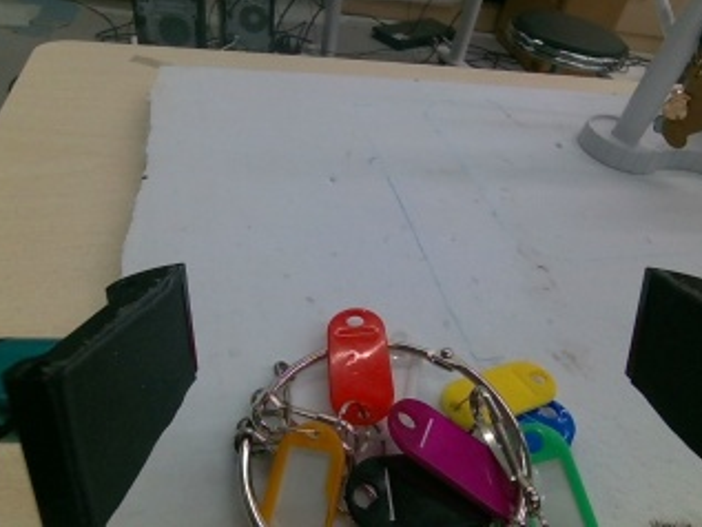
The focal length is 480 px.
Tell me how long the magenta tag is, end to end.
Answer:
43 mm.
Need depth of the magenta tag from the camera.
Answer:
145 mm.
